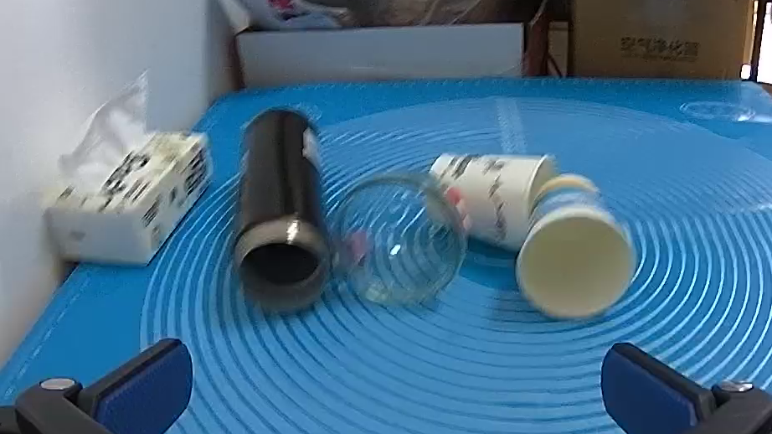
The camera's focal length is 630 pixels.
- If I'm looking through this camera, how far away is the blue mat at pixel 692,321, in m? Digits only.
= 0.358
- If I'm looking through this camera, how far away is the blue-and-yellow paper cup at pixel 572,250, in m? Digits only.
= 0.357
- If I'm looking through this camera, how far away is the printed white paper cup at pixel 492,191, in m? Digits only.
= 0.411
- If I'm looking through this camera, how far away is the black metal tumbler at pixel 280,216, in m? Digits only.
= 0.385
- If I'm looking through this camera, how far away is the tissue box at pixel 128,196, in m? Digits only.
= 0.436
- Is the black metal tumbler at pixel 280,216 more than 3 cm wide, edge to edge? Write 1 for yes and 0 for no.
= 1
